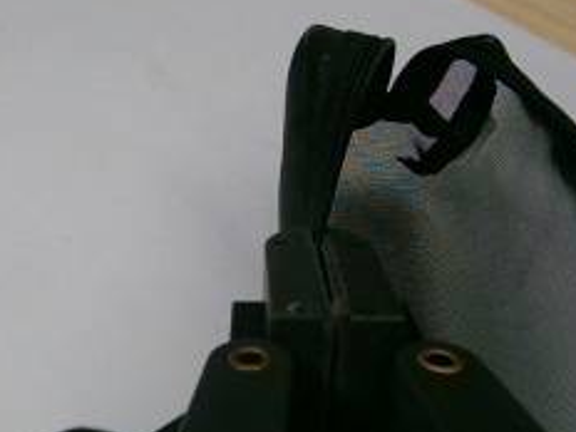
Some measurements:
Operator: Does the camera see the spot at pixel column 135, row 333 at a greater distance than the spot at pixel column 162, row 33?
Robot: no
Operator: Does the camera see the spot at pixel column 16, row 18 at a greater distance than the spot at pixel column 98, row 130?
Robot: yes
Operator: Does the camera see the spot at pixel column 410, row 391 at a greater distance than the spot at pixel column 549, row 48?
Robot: no
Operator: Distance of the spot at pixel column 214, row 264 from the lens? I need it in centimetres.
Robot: about 21.3 cm
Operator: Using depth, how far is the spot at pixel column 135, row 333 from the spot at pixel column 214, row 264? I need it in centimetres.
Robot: about 4.0 cm
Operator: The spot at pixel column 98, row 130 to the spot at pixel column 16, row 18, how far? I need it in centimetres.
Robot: about 10.9 cm
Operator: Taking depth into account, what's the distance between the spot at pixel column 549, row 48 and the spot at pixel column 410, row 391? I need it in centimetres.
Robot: about 25.5 cm
